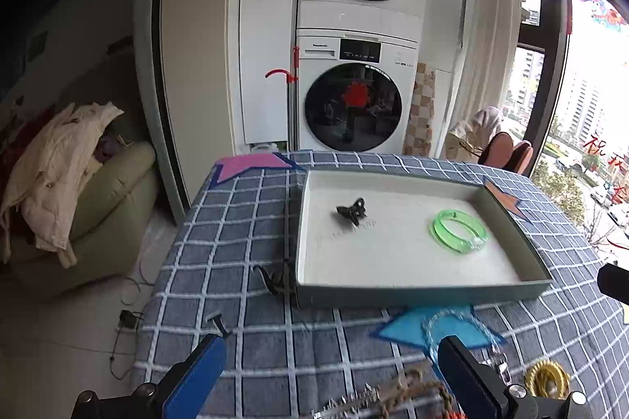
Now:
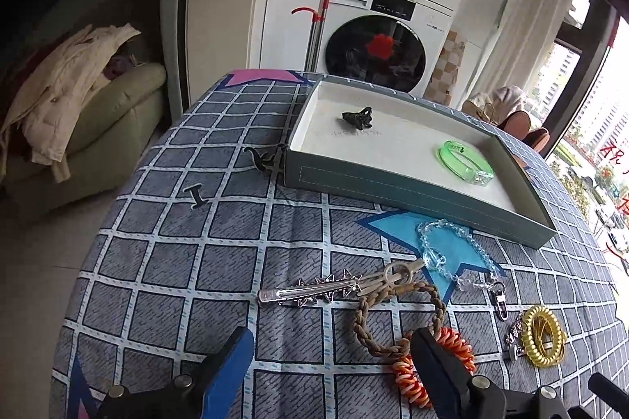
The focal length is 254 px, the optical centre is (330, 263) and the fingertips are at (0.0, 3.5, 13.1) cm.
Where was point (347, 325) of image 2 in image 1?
out of view
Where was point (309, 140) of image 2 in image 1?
[311, 254]
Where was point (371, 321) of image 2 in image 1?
out of view
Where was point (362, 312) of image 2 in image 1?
out of view
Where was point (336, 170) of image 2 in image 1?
[344, 293]
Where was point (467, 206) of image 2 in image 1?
[467, 292]
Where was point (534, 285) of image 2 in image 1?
[535, 339]
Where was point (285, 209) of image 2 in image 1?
[304, 335]
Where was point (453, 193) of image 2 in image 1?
[453, 288]
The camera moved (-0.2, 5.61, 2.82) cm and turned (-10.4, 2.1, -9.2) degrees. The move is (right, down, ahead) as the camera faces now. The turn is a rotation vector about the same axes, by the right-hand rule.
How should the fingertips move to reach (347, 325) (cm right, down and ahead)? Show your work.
Match in image 1: out of view, so can't triangulate
Estimated depth ≈ 14.3 cm
Right of the camera = (x - centre x) * depth / focal length = (347 - 330) * 14.3 / 254 = 1.0 cm
Down from the camera = (y - centre y) * depth / focal length = (325 - 263) * 14.3 / 254 = 3.5 cm
From the fingertips = (right, down, depth) - fingertips = (1.0, 3.5, 14.3) - (0.0, 3.5, 13.1) = (1.0, 0.0, 1.2) cm
Would closing now pinch that exact spot? maybe
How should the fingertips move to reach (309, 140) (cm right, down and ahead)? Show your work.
Match in image 1: (311, 254)
Lens distortion: too large to triangulate
Estimated depth ≈ 23.4 cm
Right of the camera ≈ -2.1 cm
Down from the camera ≈ -12.4 cm
From the fingertips = (right, down, depth) - fingertips = (-2.1, -12.4, 23.4) - (0.0, 3.5, 13.1) = (-2.1, -15.9, 10.3) cm
Would closing now pinch that exact spot? no
